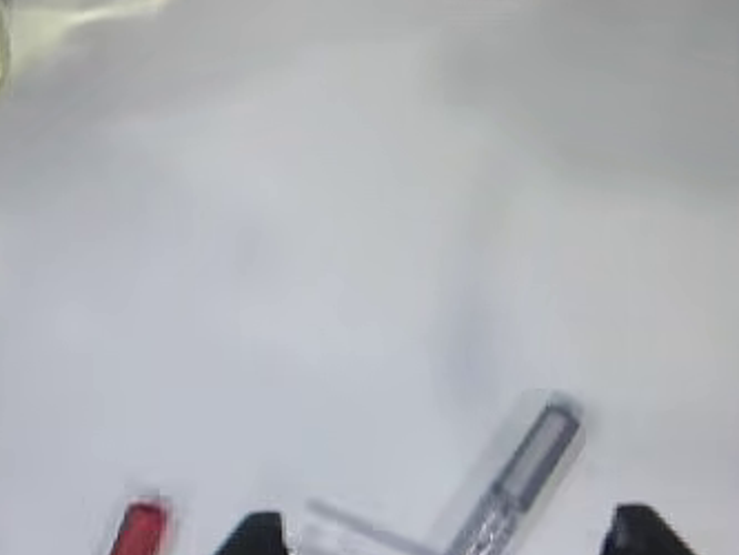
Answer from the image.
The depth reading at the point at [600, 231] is 0.335 metres.
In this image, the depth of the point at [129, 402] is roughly 0.364 metres.
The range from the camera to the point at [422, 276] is 0.346 metres.
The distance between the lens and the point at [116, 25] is 0.375 metres.
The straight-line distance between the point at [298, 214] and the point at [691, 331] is 0.130 metres.
